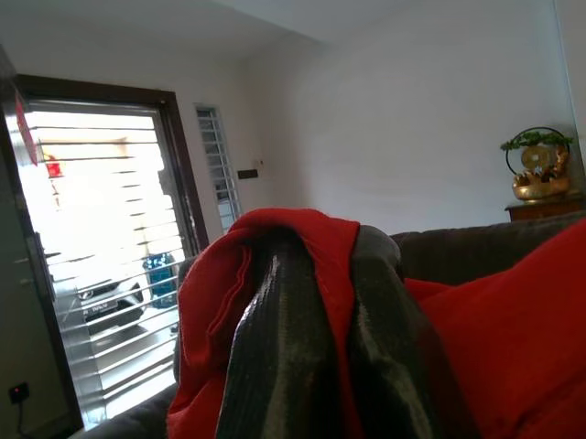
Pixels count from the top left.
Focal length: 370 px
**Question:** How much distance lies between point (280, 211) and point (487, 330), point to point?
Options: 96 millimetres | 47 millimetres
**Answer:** 47 millimetres

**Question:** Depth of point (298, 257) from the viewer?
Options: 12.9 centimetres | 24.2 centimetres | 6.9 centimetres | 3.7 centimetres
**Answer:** 6.9 centimetres

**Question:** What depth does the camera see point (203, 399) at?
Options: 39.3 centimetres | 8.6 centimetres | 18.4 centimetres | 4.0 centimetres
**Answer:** 8.6 centimetres

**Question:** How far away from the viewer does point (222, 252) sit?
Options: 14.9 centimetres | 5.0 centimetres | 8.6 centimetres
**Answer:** 8.6 centimetres

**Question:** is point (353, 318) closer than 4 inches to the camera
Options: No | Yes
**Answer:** Yes

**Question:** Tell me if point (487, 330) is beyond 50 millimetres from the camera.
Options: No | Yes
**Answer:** Yes

